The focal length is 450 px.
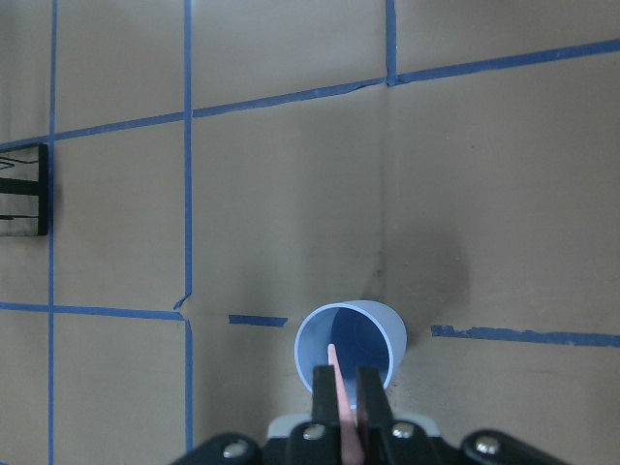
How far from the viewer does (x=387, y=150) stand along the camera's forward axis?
1.415 feet

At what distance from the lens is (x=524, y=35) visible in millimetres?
385

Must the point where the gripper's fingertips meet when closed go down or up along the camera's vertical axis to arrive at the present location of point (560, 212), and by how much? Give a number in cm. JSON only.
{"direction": "up", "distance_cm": 7.4}

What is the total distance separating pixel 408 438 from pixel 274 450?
0.033 metres

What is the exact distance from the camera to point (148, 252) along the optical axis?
1.805 ft

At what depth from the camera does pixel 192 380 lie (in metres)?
0.519

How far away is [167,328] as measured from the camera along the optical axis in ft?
1.759

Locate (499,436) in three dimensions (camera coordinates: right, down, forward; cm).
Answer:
(4.5, 5.1, 10.9)

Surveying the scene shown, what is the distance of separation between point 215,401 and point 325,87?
365 mm

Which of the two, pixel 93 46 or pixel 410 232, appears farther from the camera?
pixel 93 46

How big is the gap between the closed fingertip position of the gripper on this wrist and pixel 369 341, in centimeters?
27.4

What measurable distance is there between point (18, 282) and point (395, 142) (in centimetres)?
57.7

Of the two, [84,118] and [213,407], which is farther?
[84,118]

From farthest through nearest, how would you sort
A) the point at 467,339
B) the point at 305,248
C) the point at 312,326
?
the point at 305,248
the point at 467,339
the point at 312,326

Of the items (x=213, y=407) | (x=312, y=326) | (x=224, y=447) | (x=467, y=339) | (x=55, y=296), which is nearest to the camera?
(x=224, y=447)

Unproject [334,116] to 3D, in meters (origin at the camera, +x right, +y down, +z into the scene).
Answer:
(0.019, -0.114, 0.454)

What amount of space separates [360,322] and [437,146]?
0.179 meters

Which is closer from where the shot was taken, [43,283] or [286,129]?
[286,129]

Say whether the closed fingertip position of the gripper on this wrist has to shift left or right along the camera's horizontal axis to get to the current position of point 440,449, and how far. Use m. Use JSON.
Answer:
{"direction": "right", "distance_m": 0.019}

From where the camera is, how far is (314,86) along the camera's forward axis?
465 mm

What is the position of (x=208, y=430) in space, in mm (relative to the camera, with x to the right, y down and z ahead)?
(-121, 229, 508)

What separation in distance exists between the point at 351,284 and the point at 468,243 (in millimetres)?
118

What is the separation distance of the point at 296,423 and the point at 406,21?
0.407 m

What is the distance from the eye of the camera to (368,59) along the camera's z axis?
1.448 ft

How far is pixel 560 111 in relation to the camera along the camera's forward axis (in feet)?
1.222

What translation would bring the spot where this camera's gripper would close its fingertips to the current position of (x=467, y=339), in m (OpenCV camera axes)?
(0.124, 0.038, 0.239)

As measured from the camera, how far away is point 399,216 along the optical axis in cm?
42.5
